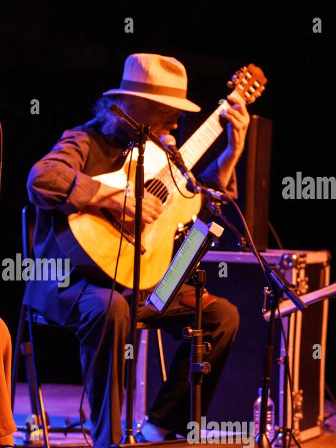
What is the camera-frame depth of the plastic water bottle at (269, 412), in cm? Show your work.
Edge pixels: (269, 393), (270, 440)
Real size across the line of sight ≈ 20.6 cm
Size in pixels = √((270 - 269)² + (440 - 393)²) = 47 px
Focal length ≈ 1970 px
Depth = focal length · real size / size in pixels = 1970 · 20.6 / 47 = 863.4 cm
